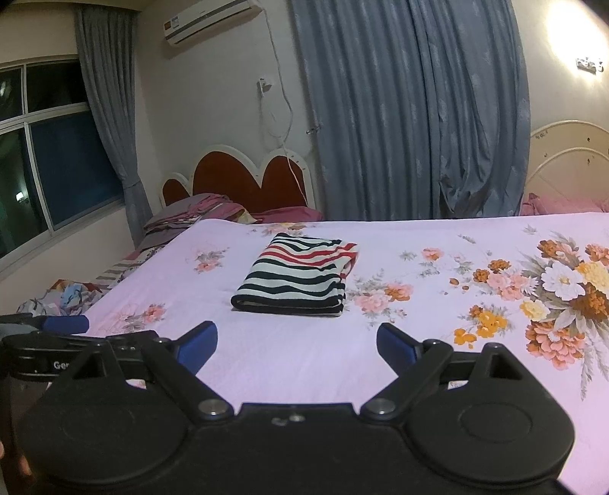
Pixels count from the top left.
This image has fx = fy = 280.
- Could you check if point (x=121, y=133) is closer to the camera than 350cm?
- Yes
- Point to the bedsheet, then give the depth in centimetres.
- (x=289, y=366), 41cm
- Q: distance between point (x=330, y=363) and point (x=368, y=45), in centimetres? Round it. Use a full sentence.
- The real-world distance between point (x=330, y=363) and point (x=368, y=45) is approximately 182cm.
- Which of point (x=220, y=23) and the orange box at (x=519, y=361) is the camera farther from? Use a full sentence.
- I don't see any orange box in this image.
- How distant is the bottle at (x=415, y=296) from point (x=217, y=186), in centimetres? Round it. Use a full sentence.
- I can't spot any bottle.
- Give the depth of the folded striped garment at (x=295, y=282) relative to the camera. Give it in centimetres. Round it. Use a full sentence.
- The depth at the folded striped garment at (x=295, y=282) is 58cm.
